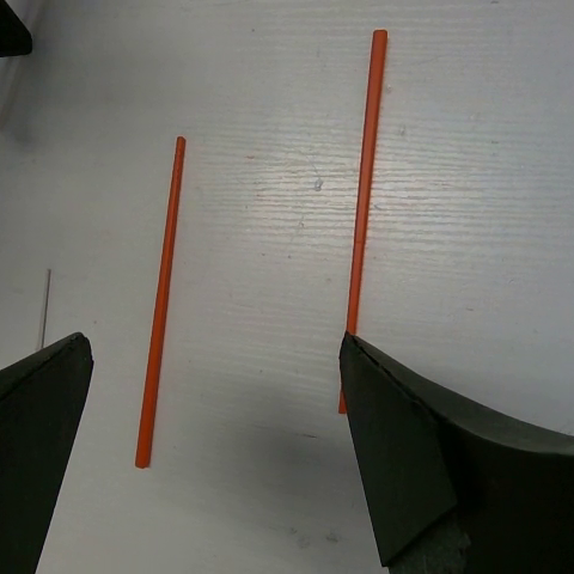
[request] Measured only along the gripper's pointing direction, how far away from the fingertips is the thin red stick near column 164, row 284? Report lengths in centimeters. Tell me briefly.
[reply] 8.9cm more.
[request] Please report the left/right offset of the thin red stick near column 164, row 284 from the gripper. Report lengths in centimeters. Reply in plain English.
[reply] Roughly 3.4cm left for the thin red stick near column 164, row 284.
